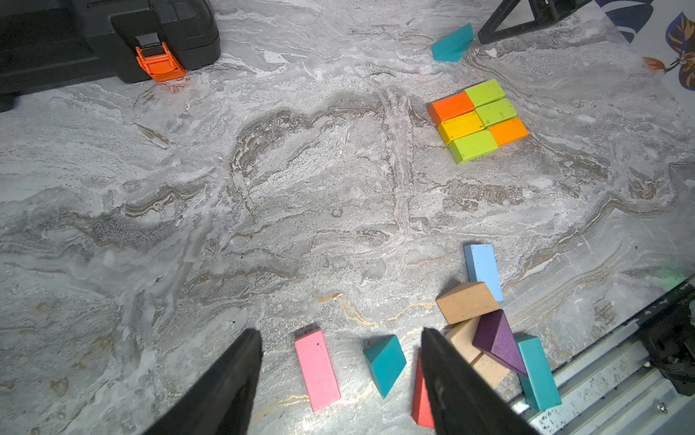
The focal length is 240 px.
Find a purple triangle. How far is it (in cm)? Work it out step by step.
Pixel: (493, 340)
Opposite edges: (485, 353), (515, 341)
Apparent span = sqrt((515 - 485)**2 + (353 - 341)**2) = 32 px
Physical span ~ 3.2 cm
Distance from the camera = focal length * physical span / apparent span = 240 * 3.2 / 32 = 24.0 cm
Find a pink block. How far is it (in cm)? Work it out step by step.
Pixel: (312, 352)
Opposite edges: (303, 374), (332, 366)
Apparent span = sqrt((332 - 303)**2 + (374 - 366)**2) = 30 px
Physical span ~ 2.9 cm
Distance from the camera = focal length * physical span / apparent span = 240 * 2.9 / 30 = 23.2 cm
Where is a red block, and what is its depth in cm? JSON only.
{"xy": [423, 419], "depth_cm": 23.8}
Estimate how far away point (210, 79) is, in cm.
33.0
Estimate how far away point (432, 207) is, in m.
0.32
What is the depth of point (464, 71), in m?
0.39
